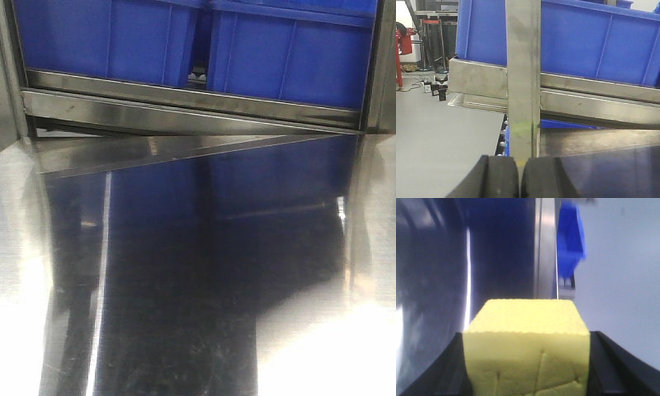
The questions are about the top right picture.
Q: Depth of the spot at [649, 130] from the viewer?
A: About 59.4 cm from the camera.
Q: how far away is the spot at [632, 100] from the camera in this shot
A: About 65.7 cm from the camera.
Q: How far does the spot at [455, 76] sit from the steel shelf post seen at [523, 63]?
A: About 16.0 cm, straight-line.
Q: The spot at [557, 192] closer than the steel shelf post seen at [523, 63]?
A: yes
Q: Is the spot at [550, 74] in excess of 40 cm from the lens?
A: yes
